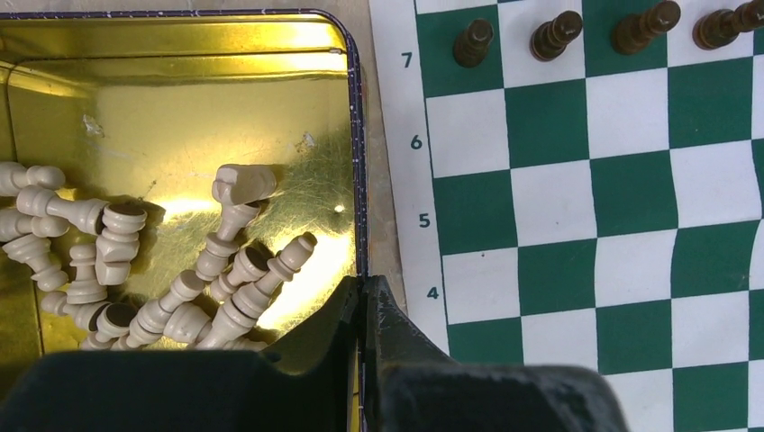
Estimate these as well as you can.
(1) Is the pointing axis of your fingers within 2 inches of the dark pawn seen at (558, 31)? Write 1 for yes and 0 for no.
Solution: 0
(2) Relative to my fingertips, how far to the side is the board seen at (577, 162) in inches?
Solution: Right: 3.8 inches
(3) Please estimate how far the dark pawn seen at (558, 31) lies ahead of the gripper tips along its pointing axis. Give it in inches.
Solution: 3.0 inches
(4) Would the gripper still be short of the gold tin seen at (152, 96) after advancing 5.9 inches in the direction it points? Write 1 for yes and 0 for no.
Solution: 0
(5) would 1 inch of forward travel leave the gripper short of the board seen at (577, 162)
Write 1 for yes and 0 for no.
Solution: 1
(6) how far left-right is the gold tin seen at (152, 96) relative to the hand
Give it in inches.
Solution: Left: 3.9 inches
